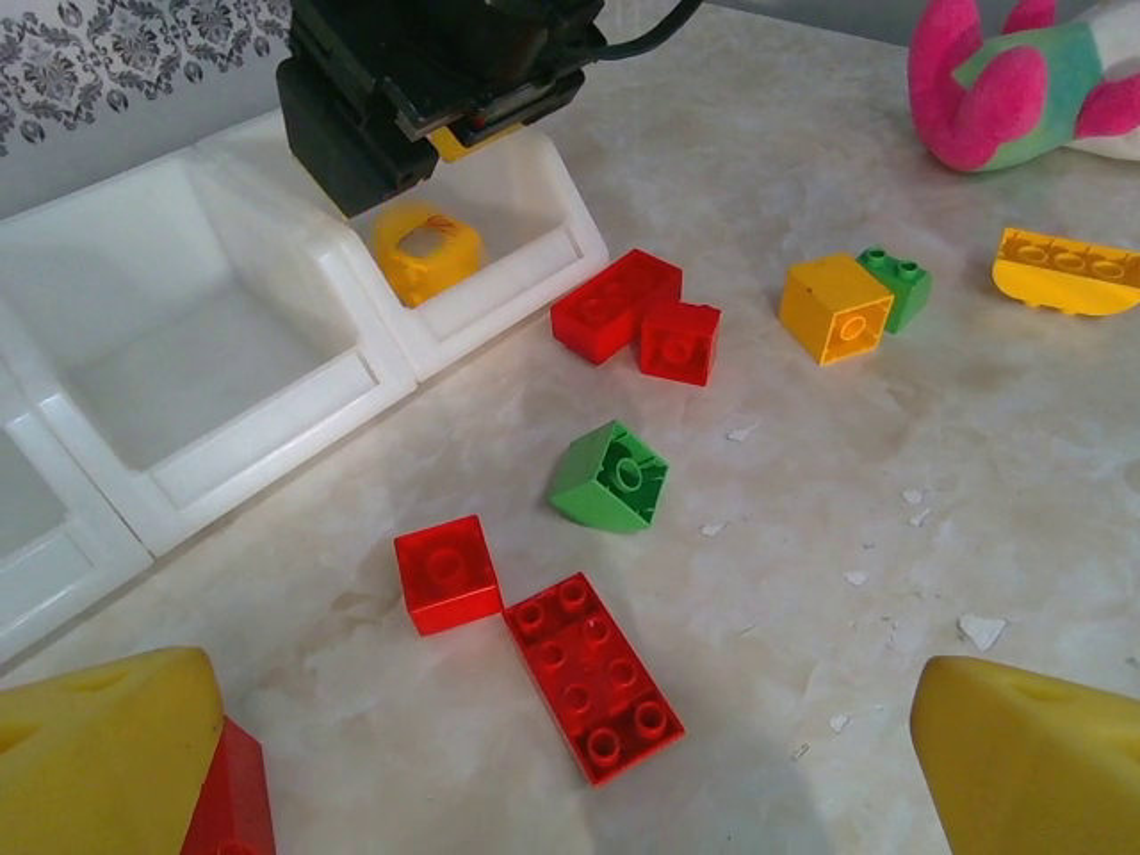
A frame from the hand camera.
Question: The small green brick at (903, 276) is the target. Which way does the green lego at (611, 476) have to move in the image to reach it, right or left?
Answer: right

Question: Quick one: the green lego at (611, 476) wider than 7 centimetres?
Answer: no

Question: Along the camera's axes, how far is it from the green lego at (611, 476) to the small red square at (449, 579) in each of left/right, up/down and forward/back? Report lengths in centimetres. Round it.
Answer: left: 6 centimetres, down: 3 centimetres, back: 2 centimetres

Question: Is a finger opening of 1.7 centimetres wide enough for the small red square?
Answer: no

